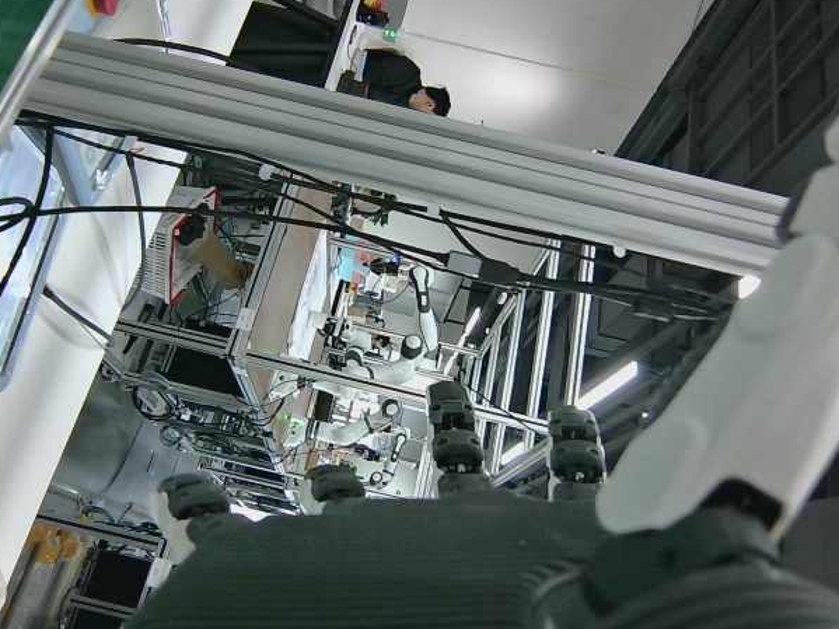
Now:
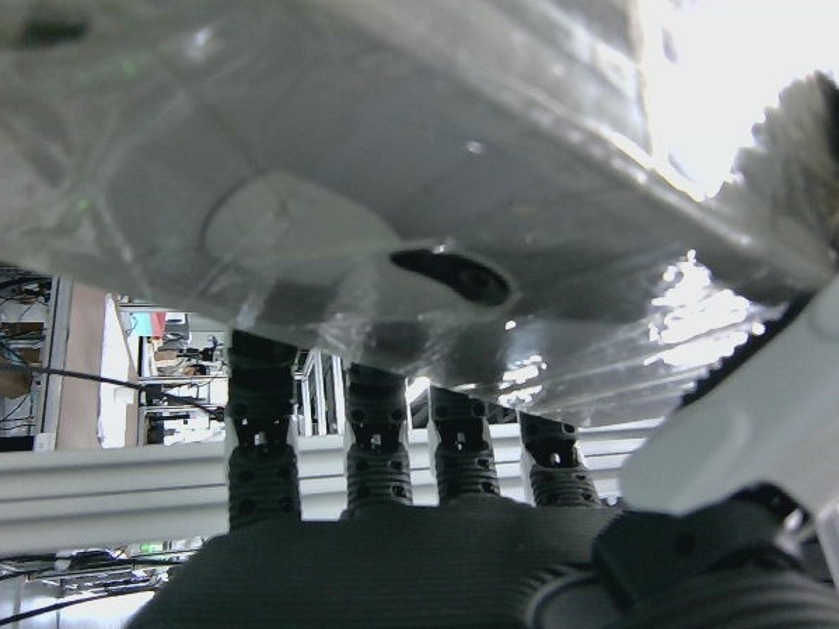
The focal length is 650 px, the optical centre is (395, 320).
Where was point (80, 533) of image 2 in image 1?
[285, 144]
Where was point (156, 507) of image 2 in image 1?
[349, 143]
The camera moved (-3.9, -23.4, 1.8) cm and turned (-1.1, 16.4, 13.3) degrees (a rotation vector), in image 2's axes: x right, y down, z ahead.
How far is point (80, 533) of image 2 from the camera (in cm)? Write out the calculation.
Same point in image 1: (285, 144)
Lens distortion: small
Corrected for the turn = (285, 144) rotated by (1.1, -16.4, -13.3) degrees = (33, 168)
Parallax in y = 168 - 533 = -365 px
Pixels from centre = 168 - 320 = -152 px
Depth = (focal length * move down - pixels from centre * move ahead) / parallax = (650 * (-23.4) - (-152) * 1.8) / (-365) = (-15210 - (-273.6)) / (-365) = -14936.4 / (-365) = 40.9 cm
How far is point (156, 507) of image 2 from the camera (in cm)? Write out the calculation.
Same point in image 1: (349, 143)
Lens distortion: small
Corrected for the turn = (349, 143) rotated by (1.1, -16.4, -13.3) degrees = (108, 155)
Parallax in y = 155 - 507 = -352 px
Pixels from centre = 155 - 320 = -165 px
Depth = (focal length * move down - pixels from centre * move ahead) / parallax = (650 * (-23.4) - (-165) * 1.8) / (-352) = (-15210 - (-297)) / (-352) = -14913 / (-352) = 42.4 cm
